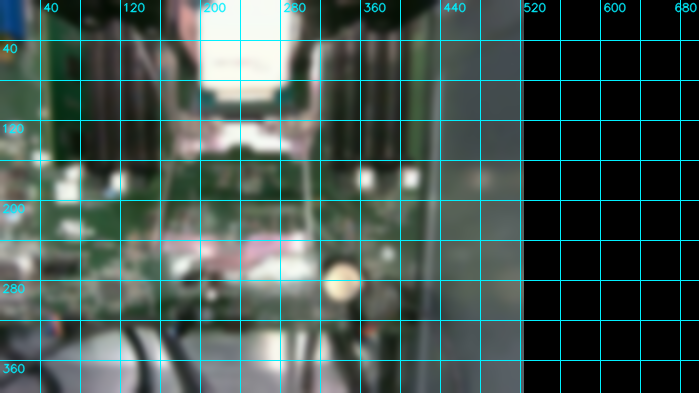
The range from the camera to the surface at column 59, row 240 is 175 millimetres.
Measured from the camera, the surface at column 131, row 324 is 169 millimetres away.
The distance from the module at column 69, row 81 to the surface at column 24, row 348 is 160 millimetres.
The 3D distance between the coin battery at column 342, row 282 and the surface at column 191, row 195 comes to 89 millimetres.
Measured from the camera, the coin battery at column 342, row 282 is 165 millimetres away.
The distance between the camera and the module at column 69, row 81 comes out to 145 millimetres.
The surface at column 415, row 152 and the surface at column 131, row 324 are 169 millimetres apart.
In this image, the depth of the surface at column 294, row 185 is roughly 167 millimetres.
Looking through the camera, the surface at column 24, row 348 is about 192 millimetres away.
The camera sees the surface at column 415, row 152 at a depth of 160 millimetres.
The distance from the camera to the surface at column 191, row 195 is 169 millimetres.
